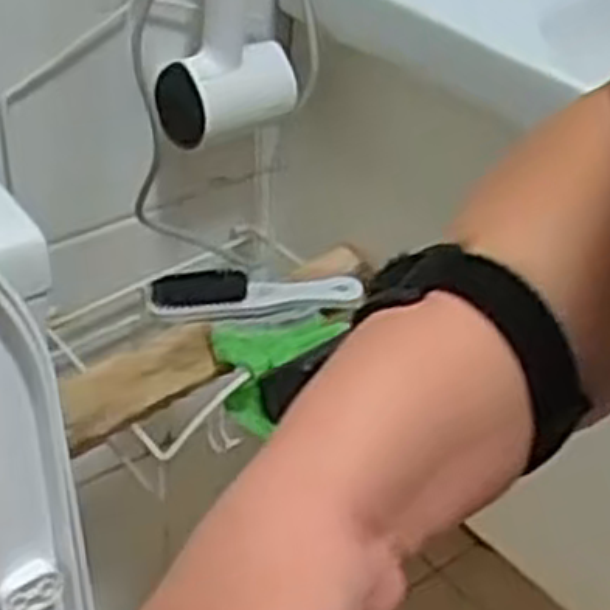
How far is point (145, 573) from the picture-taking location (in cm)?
127.1

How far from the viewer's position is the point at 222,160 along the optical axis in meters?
1.049

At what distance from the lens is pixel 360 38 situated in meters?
1.016

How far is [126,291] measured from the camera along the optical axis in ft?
3.416

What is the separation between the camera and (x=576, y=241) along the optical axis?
362 millimetres

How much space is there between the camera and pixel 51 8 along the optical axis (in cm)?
83.1

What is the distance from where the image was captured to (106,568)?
125.0 centimetres

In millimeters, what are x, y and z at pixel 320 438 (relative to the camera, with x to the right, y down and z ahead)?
(4, 36, 316)

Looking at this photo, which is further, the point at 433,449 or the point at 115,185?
the point at 115,185

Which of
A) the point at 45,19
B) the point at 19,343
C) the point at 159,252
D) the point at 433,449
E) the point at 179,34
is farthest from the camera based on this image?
the point at 159,252

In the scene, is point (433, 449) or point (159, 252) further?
point (159, 252)

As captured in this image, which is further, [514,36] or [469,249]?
[514,36]

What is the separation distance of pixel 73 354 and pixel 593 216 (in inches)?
28.80

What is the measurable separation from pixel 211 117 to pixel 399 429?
2.060ft

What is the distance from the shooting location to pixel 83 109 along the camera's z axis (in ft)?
2.920

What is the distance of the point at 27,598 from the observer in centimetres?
70.1

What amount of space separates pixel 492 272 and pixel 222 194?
0.738 meters

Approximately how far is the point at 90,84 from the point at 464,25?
15.57 inches

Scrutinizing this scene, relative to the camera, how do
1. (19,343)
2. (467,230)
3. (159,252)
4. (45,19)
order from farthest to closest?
(159,252), (45,19), (19,343), (467,230)

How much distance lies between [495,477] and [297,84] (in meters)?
0.675

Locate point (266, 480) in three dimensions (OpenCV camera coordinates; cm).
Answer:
(-1.1, 4.6, 30.8)

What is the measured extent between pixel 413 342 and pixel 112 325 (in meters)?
0.744

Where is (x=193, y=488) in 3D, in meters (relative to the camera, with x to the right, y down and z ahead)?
(-0.127, 0.205, 1.298)
